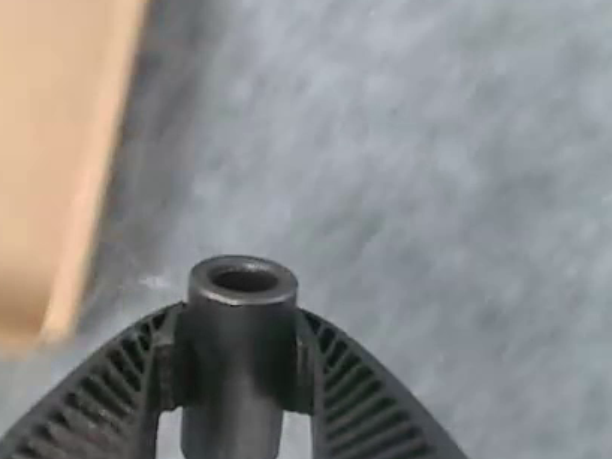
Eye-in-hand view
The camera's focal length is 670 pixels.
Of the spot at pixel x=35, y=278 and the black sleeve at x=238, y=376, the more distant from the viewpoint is the spot at pixel x=35, y=278.
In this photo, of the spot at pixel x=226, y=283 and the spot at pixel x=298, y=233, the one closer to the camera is the spot at pixel x=226, y=283.
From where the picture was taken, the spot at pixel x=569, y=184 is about 229 mm away.
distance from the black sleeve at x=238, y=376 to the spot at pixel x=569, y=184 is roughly 159 mm
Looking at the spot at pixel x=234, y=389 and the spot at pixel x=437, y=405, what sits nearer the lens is the spot at pixel x=234, y=389.
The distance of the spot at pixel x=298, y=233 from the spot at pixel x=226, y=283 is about 92 mm.
